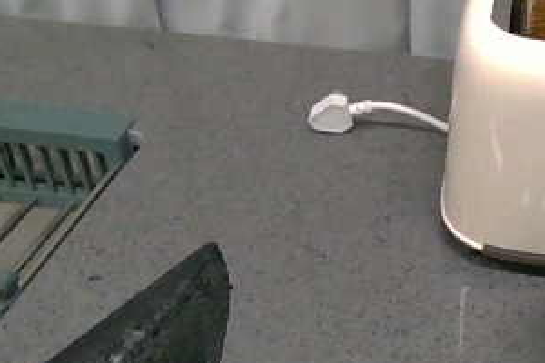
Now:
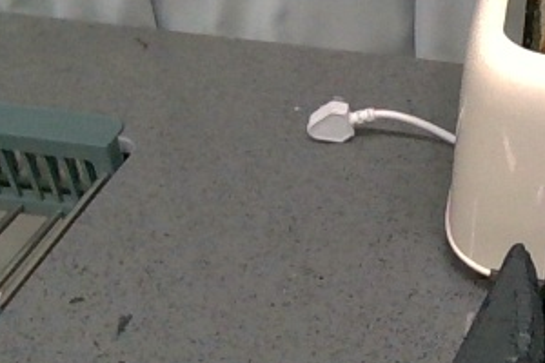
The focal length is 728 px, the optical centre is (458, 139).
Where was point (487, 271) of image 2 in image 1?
[480, 246]
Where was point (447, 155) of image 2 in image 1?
[441, 143]
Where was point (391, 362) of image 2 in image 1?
[390, 330]
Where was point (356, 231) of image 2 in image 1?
[356, 213]
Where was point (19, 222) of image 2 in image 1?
[33, 214]
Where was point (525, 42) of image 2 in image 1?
[512, 30]
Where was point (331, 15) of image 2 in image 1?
[330, 15]
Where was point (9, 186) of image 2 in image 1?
[24, 180]
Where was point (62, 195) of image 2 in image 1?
[75, 188]
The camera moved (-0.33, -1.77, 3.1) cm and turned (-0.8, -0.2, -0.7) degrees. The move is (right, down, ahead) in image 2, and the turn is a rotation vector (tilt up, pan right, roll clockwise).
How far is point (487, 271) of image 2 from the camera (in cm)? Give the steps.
Same point in image 1: (480, 246)
Lens distortion: small
Corrected for the turn = (480, 246) rotated by (0.8, 0.2, 0.7) degrees = (481, 236)
Disparity in y = 236 − 271 = -35 px
Pixels from centre = 236 − 139 = 97 px
Depth = (focal length × move down − pixels from centre × move ahead) ÷ disparity = (728 × (-1.77) − 97 × 3.1) ÷ (-35) = (-1288.56 − 300.7) ÷ (-35) = -1589.26 ÷ (-35) = 45.4 cm
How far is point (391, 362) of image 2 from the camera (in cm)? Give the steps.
Same point in image 1: (390, 330)
Lens distortion: small
Corrected for the turn = (390, 330) rotated by (0.8, 0.2, 0.7) degrees = (391, 318)
Disparity in y = 318 − 362 = -44 px
Pixels from centre = 318 − 139 = 179 px
Depth = (focal length × move down − pixels from centre × move ahead) ÷ disparity = (728 × (-1.77) − 179 × 3.1) ÷ (-44) = (-1288.56 − 554.9) ÷ (-44) = -1843.46 ÷ (-44) = 41.9 cm
